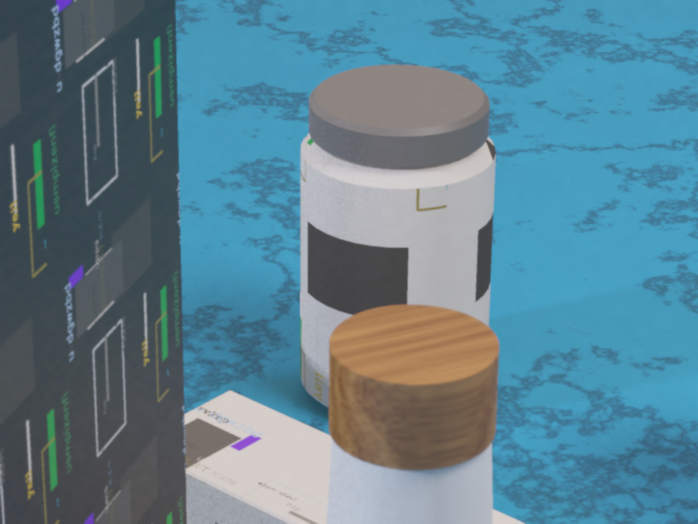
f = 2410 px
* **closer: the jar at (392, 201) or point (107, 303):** point (107, 303)
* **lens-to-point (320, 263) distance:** 83.9 cm
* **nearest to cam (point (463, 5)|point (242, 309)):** point (242, 309)
